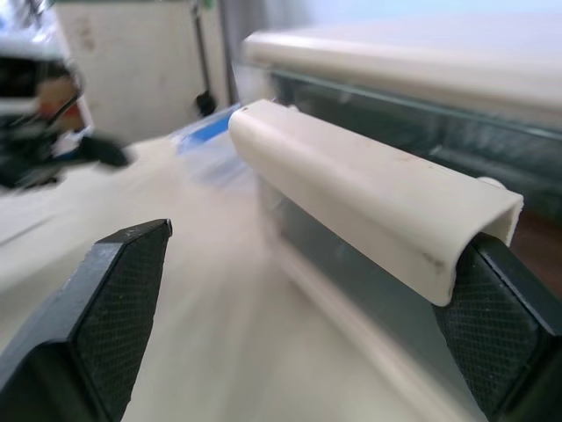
Q1. Which of point [347, 310] and the wide white bar handle at [351, 198] is the camera farther from?
A1. point [347, 310]

Q2. Which of point [311, 285] and point [524, 376] is the camera farther from?
A2. point [311, 285]

Q3. Which of point [477, 389] and point [378, 401] is the camera farther from?
A3. point [378, 401]

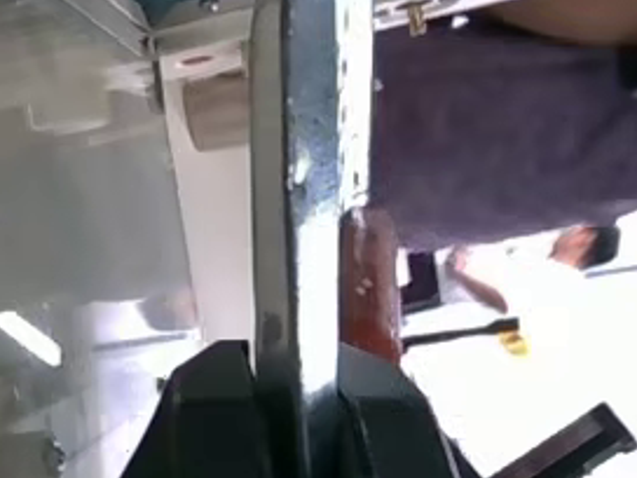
Q4. Which of point [483, 87] and point [268, 432] is the camera farther from?
A4. point [483, 87]

Q5. Which of point [214, 387] and point [600, 165] is the camera farther from?
A5. point [600, 165]

Q6. Which of point [296, 310] and point [511, 160] is the camera farther from?
A6. point [511, 160]

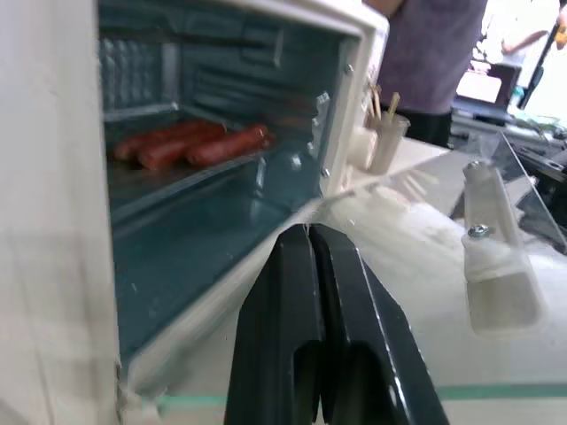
Q7. Which of point [330, 399] and point [177, 117] is the camera farther from?
A7. point [177, 117]

Q8. Which of point [206, 109] and point [72, 60] is the camera farther from?
A8. point [206, 109]

Q9. Which of point [6, 88] and point [88, 192] is the camera farther from?
A9. point [88, 192]

